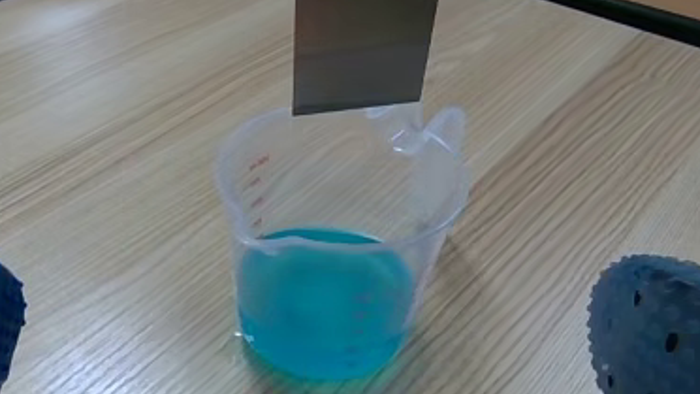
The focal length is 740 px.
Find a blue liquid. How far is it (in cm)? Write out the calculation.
Location: (324, 313)
Edge pixels: (239, 313), (409, 313)
Size in pixels = 409 - 239 = 170 px
Real size ≈ 6.8 cm
Distance from the camera = focal length * real size / size in pixels = 740 * 6.8 / 170 = 29.6 cm
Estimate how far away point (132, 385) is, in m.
0.308
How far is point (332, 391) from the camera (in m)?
0.307
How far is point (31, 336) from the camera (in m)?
0.328
